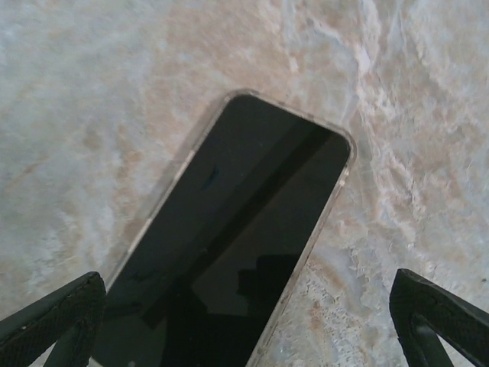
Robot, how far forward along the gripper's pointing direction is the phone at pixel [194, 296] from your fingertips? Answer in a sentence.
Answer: Projected onto the approach axis, the distance from the fingertips to the phone at pixel [194, 296] comes to 2.7 cm.
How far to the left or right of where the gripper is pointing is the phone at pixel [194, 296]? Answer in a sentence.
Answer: Measured left/right from the fingertips, the phone at pixel [194, 296] sits 2.4 cm to the left.
